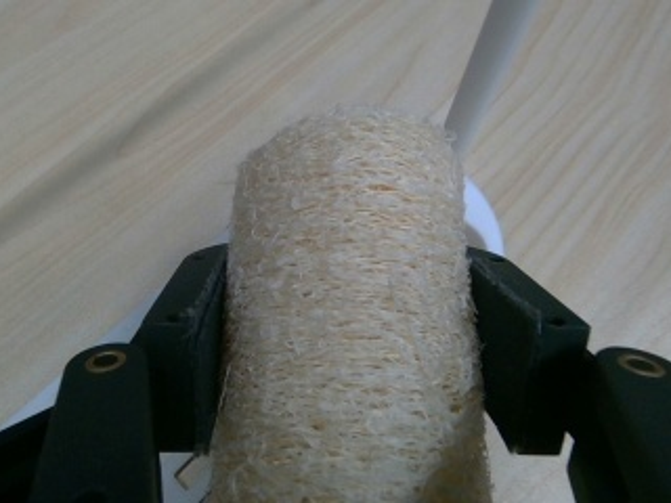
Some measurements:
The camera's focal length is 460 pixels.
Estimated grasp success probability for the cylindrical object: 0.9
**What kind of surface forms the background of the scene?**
A light wood-grain surface

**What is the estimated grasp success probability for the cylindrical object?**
0.9

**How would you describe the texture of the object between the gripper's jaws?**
It has a rough, fibrous texture with many fine strands.

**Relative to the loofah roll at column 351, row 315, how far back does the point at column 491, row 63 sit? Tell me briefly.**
Around 2.8 cm, I think.

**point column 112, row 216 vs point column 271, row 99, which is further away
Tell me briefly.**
Point column 271, row 99, I'd say.

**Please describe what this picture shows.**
A beige, fibrous cylindrical object is positioned between the black jaws of a gripper, with white items partly visible behind it.

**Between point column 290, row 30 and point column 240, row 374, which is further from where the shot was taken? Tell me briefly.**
Point column 290, row 30 is further away.

